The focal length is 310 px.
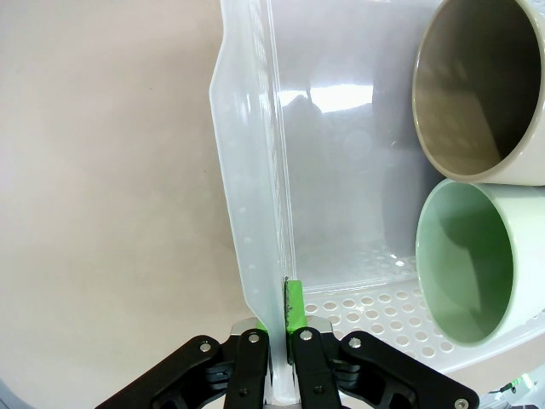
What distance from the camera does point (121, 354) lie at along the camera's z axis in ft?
0.720

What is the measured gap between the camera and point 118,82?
0.467 ft

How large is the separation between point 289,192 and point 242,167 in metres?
0.102

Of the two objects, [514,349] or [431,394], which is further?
[514,349]

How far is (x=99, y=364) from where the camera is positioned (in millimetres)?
227

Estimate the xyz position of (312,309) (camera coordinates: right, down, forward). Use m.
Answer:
(0.026, 0.065, 0.191)

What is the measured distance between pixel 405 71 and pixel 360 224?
0.101 metres

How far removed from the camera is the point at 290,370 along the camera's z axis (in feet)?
0.332

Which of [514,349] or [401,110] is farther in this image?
[514,349]

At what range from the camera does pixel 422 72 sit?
151 mm

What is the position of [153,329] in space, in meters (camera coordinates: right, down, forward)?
(-0.088, 0.089, 0.206)

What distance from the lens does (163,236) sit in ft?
0.582

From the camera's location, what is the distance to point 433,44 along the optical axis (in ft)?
0.469

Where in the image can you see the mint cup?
(477, 263)

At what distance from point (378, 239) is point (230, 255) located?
9.9 centimetres

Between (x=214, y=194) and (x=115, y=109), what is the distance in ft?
0.242

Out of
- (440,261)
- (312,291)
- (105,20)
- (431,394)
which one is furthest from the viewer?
(312,291)

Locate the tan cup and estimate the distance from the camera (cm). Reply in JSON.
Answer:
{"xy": [477, 93], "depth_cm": 14.9}

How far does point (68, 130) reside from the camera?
0.151 m
